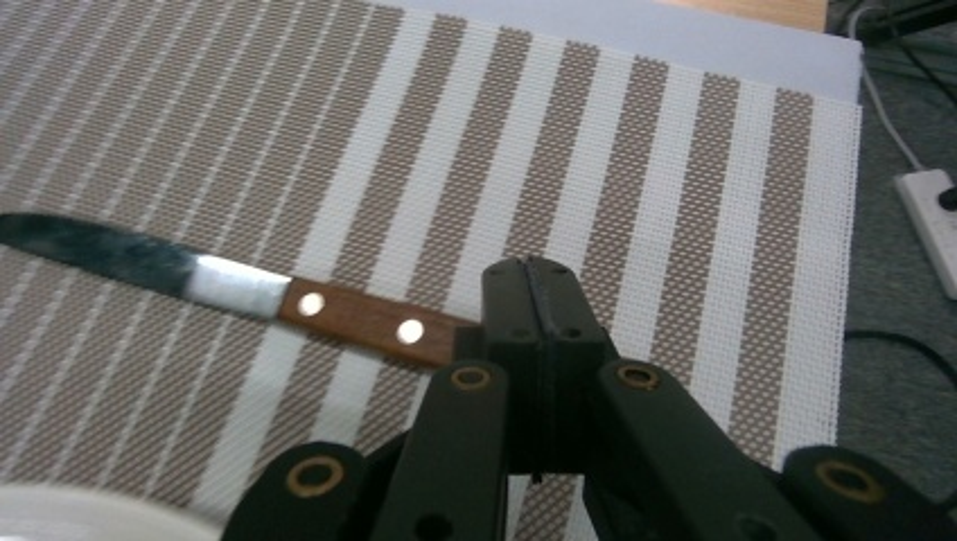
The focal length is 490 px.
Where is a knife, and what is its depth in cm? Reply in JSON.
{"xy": [393, 327], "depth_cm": 12.4}
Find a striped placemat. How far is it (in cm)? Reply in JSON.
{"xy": [371, 147], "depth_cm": 15.2}
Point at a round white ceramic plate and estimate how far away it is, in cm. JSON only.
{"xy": [48, 512], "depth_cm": 9.0}
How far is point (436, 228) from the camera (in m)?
0.142
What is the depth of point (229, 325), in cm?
13.6
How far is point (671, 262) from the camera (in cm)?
13.7
